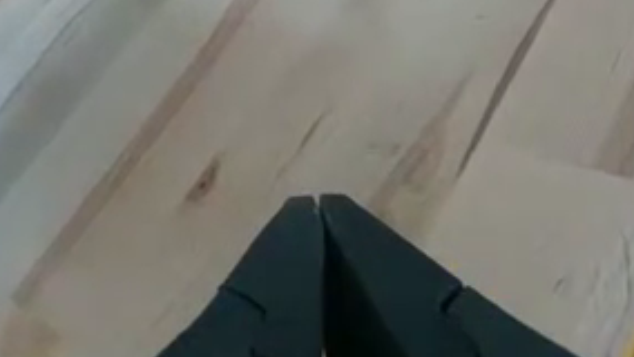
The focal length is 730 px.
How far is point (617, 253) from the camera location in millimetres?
185

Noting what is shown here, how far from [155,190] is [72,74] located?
10.1 cm

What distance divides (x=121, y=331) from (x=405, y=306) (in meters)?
0.175

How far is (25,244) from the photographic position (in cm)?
27.0

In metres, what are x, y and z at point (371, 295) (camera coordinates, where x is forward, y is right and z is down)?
(0.077, 0.005, 0.012)

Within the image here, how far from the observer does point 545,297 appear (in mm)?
185

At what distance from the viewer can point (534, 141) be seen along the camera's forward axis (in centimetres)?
21.1

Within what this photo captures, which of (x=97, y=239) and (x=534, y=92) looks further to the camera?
(x=97, y=239)

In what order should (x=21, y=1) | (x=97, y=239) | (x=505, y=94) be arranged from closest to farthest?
(x=505, y=94)
(x=97, y=239)
(x=21, y=1)

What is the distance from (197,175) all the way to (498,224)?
10.7 centimetres

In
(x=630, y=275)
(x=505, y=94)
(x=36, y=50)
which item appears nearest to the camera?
(x=630, y=275)

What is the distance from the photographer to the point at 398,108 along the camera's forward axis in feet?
0.780

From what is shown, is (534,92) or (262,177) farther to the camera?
(262,177)

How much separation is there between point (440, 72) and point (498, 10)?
3.1 cm

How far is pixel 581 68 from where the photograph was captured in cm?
21.9

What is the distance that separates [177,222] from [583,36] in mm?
143

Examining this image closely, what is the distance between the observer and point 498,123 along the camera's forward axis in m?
0.219

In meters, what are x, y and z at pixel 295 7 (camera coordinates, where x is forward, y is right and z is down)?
(0.289, -0.009, -0.070)

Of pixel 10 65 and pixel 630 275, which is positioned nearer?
pixel 630 275

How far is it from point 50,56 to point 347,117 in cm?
17.8

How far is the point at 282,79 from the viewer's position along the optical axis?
0.268m

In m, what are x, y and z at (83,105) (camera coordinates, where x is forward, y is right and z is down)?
(0.308, -0.103, -0.032)

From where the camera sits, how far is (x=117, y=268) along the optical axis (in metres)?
0.245
